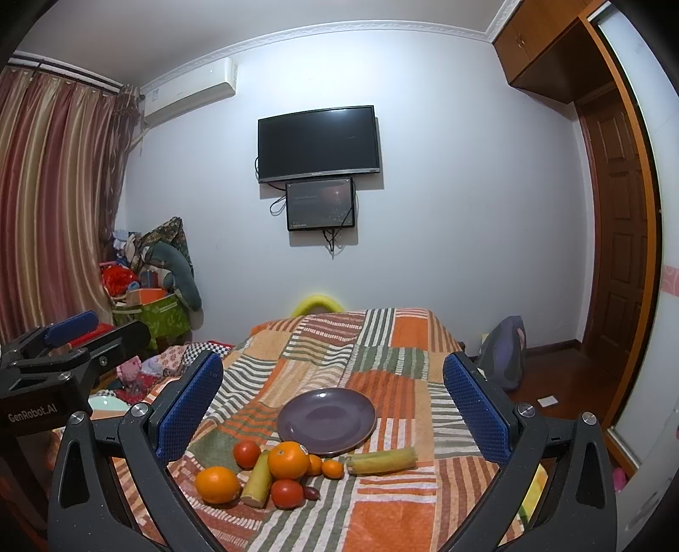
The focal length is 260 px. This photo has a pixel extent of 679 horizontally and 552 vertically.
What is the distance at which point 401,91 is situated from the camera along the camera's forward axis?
130.0 centimetres

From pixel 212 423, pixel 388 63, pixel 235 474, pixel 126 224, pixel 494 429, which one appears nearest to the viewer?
pixel 494 429

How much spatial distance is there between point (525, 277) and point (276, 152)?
1.78 meters

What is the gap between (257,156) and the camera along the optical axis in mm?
1418

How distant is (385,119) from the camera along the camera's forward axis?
1.36 m

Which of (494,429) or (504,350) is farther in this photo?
(504,350)

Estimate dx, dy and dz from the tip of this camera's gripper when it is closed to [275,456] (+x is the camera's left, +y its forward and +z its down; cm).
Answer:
(8.1, 17.9, 21.2)

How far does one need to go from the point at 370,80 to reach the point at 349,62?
0.713ft

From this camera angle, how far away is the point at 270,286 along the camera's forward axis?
1632mm

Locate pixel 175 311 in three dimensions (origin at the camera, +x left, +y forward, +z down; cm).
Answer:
(106.2, 155.4, 20.1)

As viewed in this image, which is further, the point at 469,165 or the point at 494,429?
the point at 469,165

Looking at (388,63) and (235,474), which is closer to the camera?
(235,474)

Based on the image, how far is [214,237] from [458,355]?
5.791 feet

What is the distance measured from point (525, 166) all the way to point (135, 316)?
269.6cm

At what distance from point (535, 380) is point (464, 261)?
964 millimetres

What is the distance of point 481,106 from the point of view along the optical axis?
1238mm

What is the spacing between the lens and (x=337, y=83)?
133.7 cm

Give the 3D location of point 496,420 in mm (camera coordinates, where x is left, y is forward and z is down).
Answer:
(-56, 67, 47)

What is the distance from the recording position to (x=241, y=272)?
1.64 meters

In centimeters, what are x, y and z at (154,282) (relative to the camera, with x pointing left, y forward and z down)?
(116.6, 143.9, 0.8)

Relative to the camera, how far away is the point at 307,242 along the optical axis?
5.102 feet

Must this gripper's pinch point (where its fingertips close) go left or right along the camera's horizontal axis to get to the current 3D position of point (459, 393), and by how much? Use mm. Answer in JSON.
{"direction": "right", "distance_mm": 54}

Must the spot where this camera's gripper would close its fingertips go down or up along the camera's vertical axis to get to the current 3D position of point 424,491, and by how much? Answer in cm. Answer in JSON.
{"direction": "down", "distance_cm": 25.8}

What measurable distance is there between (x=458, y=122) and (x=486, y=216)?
632mm

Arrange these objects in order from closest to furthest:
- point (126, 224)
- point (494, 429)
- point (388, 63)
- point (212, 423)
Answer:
1. point (494, 429)
2. point (212, 423)
3. point (388, 63)
4. point (126, 224)

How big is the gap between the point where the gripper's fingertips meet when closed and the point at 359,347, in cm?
63.9

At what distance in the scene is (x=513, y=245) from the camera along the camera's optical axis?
1.39 m
